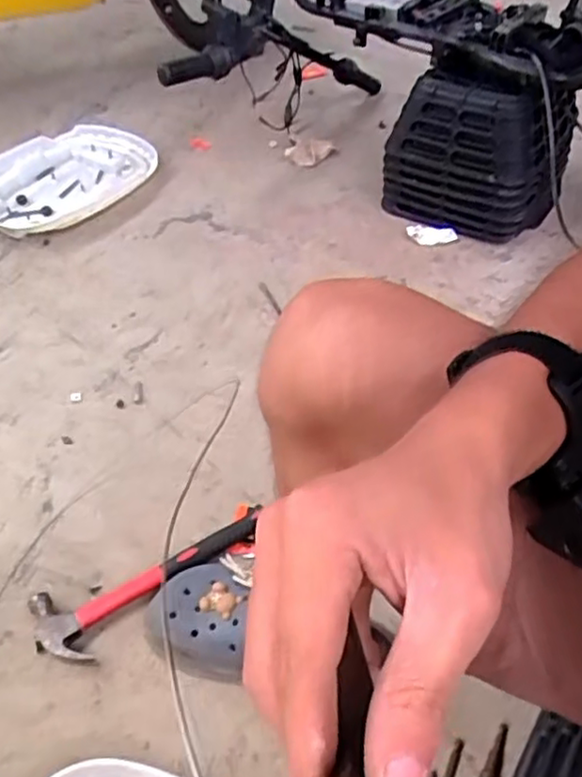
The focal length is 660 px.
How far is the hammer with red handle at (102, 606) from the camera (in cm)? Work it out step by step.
Opposite edges: (35, 627), (253, 539)
Physical size ≈ 26.5 cm
Apparent size = √((253 - 35)² + (627 - 539)²) = 235 px
Distance = focal length × physical size / apparent size = 660 × 26.5 / 235 = 74.4 cm
